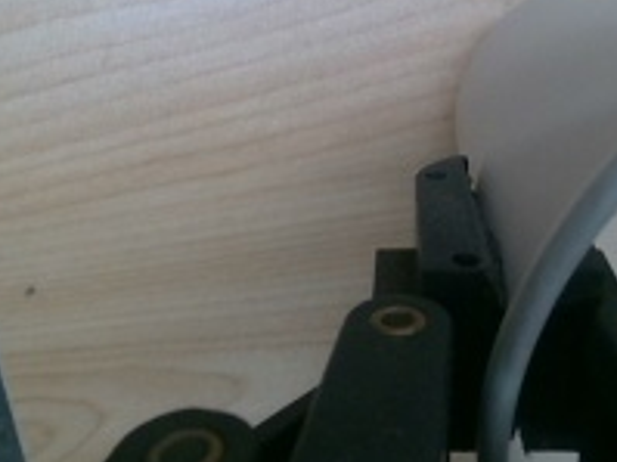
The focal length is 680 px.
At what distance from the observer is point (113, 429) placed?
0.19 m

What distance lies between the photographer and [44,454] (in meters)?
0.19

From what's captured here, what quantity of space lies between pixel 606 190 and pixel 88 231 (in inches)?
5.73

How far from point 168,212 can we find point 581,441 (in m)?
0.12

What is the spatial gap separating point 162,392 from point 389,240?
73 mm

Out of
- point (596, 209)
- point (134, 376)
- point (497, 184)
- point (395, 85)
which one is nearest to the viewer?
point (596, 209)

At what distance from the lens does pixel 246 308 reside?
7.21 inches

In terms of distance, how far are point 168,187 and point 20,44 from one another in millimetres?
49

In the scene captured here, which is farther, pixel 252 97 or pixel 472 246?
pixel 252 97

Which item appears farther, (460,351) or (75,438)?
(75,438)

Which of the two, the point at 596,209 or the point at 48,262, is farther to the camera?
the point at 48,262

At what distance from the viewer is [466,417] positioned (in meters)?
0.08

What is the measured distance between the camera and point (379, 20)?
0.542 feet

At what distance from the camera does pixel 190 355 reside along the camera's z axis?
187 millimetres

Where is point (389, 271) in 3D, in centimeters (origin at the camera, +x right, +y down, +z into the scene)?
(1.1, 0.5, 9.2)

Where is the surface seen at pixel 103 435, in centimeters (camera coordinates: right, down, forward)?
(-5.3, 5.4, 19.3)

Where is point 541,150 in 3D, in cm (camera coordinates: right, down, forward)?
(2.9, -1.0, 8.1)

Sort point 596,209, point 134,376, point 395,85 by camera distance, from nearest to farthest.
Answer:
point 596,209 → point 395,85 → point 134,376

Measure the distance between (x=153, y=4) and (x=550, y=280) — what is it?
133 millimetres

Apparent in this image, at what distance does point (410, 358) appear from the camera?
0.07m

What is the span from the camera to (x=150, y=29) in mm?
170

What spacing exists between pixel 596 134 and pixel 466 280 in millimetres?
22

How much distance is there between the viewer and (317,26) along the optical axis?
16.7 cm
